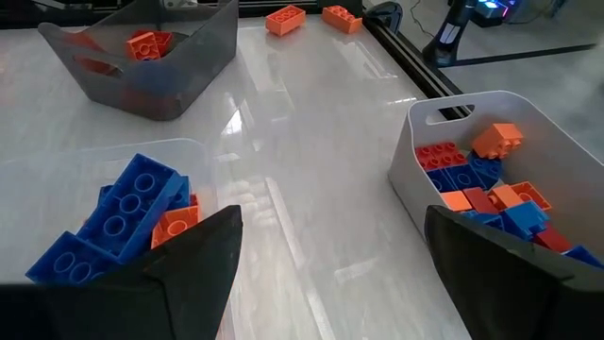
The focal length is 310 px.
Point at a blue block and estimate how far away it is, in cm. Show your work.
Pixel: (116, 229)
Endpoints: (105, 251), (166, 167)
Apparent size = √((166 - 105)² + (251 - 167)²) = 104 px
True size ≈ 6.3 cm
Distance from the camera = focal length × true size / apparent size = 310 × 6.3 / 104 = 18.8 cm
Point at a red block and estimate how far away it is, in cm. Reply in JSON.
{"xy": [477, 196], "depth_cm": 27.9}
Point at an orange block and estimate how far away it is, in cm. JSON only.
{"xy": [288, 18], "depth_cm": 48.8}
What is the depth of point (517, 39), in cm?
253.6
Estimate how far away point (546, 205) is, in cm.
28.9
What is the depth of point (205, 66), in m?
0.370
